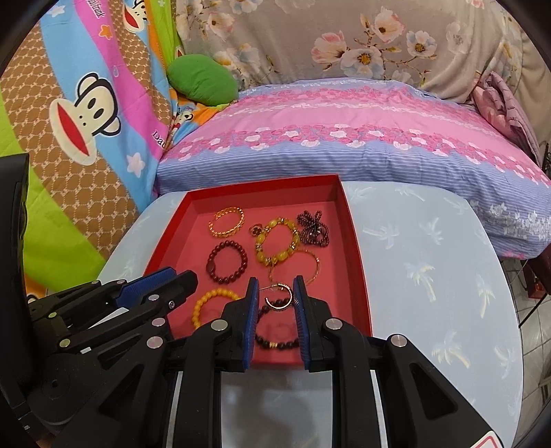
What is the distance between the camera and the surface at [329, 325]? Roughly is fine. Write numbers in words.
eight centimetres
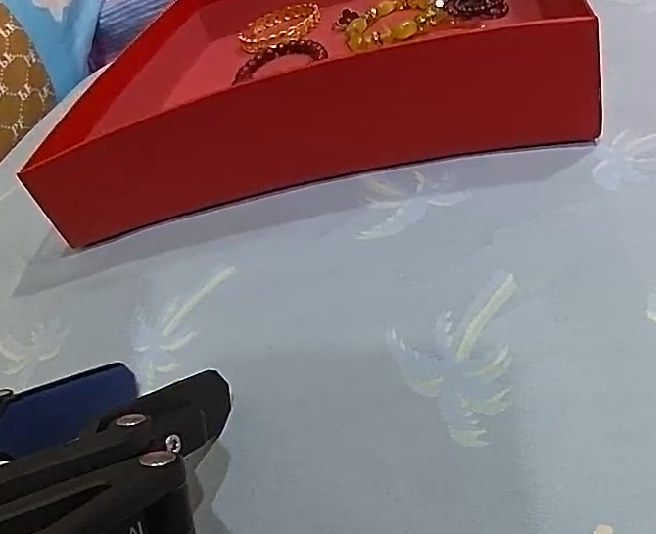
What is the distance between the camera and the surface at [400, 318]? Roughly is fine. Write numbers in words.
eighteen centimetres
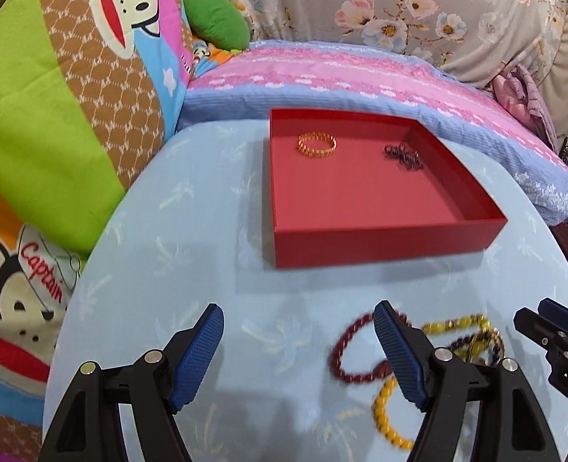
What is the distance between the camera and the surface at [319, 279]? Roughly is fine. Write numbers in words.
twenty centimetres
